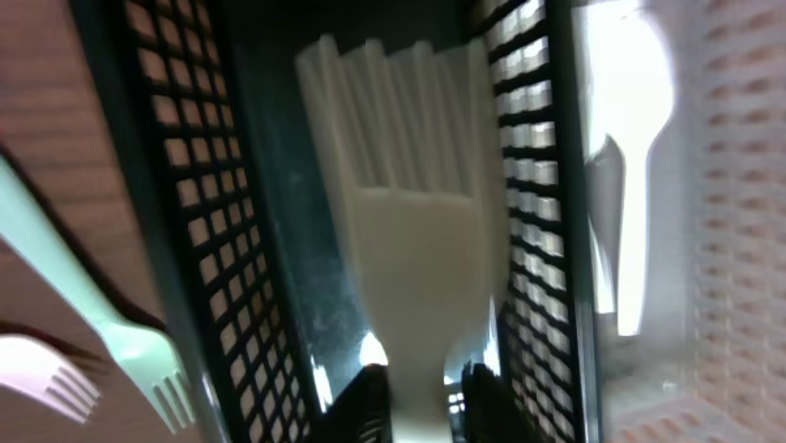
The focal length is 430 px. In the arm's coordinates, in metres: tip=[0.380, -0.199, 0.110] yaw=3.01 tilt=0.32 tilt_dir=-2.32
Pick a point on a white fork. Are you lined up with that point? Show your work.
White fork: pixel (39, 373)
Spot straight below the gripper: (372, 258)
Error right in the image: about -0.154 m
Error up in the image: about -0.049 m
Image right, in the arm's axes = (cos(yaw), sin(yaw)) = (cos(3.01), sin(3.01)) = (-0.991, 0.131)
Image up, in the arm's axes = (-sin(yaw), cos(yaw)) = (-0.131, -0.991)
Move = error right * image right + error up * image up = -0.154 * (-0.991, 0.131) + (-0.049) * (-0.131, -0.991) = (0.159, 0.028) m
New position = tip + move = (0.380, -0.199) + (0.159, 0.028) = (0.539, -0.171) m
Distance to move = sqrt(0.159^2 + 0.028^2) = 0.161 m
Lined up (within 0.02 m)? 0.161 >= 0.02, so no
